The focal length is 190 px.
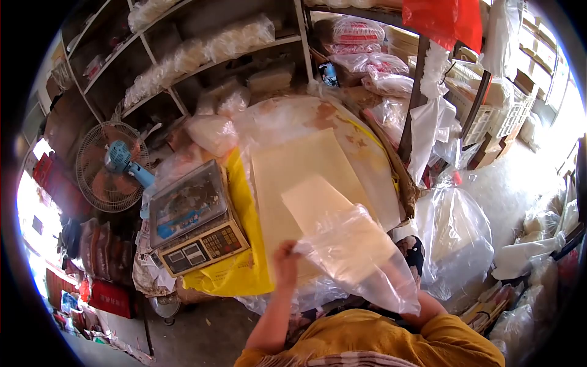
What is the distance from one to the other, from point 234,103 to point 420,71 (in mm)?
845

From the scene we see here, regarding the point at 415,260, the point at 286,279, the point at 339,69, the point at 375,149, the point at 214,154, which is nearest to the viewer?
the point at 286,279

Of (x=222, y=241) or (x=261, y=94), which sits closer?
(x=222, y=241)

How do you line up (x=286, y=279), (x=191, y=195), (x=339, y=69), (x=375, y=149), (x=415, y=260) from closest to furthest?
(x=286, y=279), (x=415, y=260), (x=191, y=195), (x=375, y=149), (x=339, y=69)

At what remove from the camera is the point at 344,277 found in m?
0.290

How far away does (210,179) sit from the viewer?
0.562 metres

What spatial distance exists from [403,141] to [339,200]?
1.113 ft

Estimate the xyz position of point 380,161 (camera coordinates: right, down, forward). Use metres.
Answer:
(0.265, -0.065, 0.621)

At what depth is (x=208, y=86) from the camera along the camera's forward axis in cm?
113.8

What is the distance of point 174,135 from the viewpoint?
72.9 centimetres

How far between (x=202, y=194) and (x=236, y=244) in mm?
192

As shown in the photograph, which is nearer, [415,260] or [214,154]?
[415,260]

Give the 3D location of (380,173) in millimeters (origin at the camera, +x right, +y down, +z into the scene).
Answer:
(246, -21, 585)

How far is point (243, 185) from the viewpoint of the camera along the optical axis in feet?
2.048

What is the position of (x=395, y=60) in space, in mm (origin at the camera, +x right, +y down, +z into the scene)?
(516, -684, 825)

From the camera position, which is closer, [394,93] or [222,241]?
[222,241]

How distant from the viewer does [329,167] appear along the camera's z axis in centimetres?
60.7

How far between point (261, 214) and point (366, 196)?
1.067 ft

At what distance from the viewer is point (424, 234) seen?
63.3 cm

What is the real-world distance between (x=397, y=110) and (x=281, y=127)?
48.6cm

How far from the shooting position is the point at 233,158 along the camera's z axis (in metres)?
0.707

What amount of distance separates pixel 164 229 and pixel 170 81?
68.1 cm

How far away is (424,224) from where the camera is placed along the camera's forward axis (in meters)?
0.681
